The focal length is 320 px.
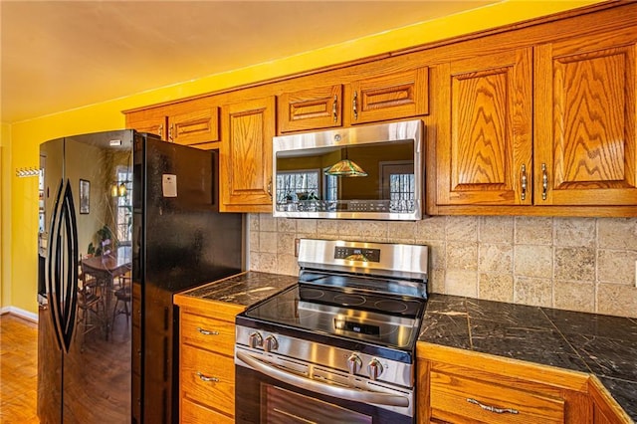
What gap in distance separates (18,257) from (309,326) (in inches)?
177

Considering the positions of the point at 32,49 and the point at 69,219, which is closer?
the point at 69,219

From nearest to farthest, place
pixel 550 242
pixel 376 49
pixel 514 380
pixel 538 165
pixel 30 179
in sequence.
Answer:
pixel 514 380
pixel 538 165
pixel 550 242
pixel 376 49
pixel 30 179

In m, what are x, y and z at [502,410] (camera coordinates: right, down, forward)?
(0.60, 0.64, 1.02)

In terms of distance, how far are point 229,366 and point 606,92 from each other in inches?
77.0

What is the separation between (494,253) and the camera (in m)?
1.61

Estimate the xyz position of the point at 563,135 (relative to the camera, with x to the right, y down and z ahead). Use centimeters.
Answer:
(95, -30, 122)

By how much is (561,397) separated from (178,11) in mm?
2248

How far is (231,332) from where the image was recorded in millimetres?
1537

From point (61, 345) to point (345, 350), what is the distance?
165cm

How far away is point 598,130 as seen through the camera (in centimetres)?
117

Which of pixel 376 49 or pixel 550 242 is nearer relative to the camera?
pixel 550 242

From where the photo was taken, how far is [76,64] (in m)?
2.25

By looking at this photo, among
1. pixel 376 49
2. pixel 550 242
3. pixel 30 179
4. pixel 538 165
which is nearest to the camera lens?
pixel 538 165

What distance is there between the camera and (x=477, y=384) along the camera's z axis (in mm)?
1059

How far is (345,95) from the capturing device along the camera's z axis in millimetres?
1622

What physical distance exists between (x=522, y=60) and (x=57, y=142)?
93.8 inches

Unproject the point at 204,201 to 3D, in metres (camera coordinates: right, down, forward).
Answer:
(-0.70, -0.06, 1.95)

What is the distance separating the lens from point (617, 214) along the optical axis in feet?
3.81

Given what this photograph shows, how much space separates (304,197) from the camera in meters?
1.67

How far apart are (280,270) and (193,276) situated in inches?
22.6

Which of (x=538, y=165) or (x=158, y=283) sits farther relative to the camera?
(x=158, y=283)

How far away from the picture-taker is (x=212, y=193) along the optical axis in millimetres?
2004
